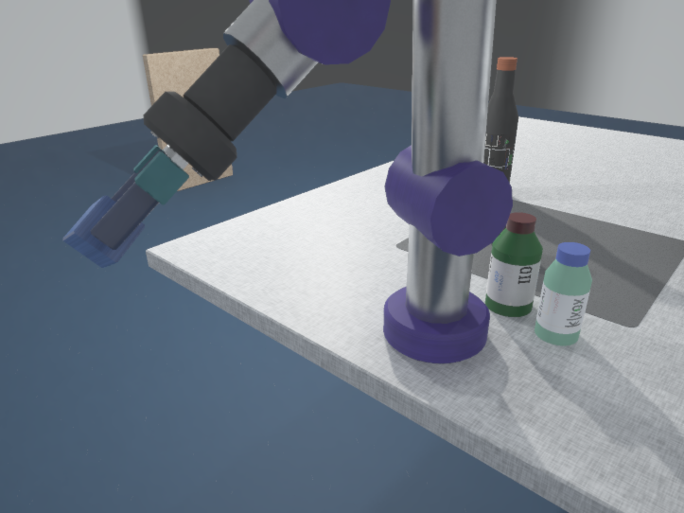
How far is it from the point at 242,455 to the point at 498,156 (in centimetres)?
93.9

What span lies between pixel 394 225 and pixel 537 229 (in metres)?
0.22

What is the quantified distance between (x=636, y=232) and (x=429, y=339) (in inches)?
18.81

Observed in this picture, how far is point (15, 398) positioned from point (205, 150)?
1494 mm

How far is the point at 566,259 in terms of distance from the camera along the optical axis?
0.51 m

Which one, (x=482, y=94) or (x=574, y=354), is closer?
(x=482, y=94)

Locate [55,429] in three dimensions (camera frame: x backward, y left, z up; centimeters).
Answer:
(-139.8, 76.4, -46.1)

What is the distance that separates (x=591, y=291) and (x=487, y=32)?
371 mm

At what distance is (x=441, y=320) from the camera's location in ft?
1.71

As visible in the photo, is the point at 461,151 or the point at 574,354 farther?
the point at 574,354

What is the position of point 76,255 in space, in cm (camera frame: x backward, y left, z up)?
(-234.4, 118.3, 0.6)

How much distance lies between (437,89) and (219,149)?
0.589 ft

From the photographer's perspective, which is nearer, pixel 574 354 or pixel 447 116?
pixel 447 116

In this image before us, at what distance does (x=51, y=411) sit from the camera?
146.0cm

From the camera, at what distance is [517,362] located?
51.9cm

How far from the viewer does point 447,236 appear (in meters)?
0.46

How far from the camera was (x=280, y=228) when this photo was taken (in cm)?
82.7

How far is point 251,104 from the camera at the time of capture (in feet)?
1.28

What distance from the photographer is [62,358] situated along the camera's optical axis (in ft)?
5.49

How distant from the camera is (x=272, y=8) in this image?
376mm

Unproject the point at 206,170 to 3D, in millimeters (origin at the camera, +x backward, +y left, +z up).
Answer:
(-384, 98, 62)
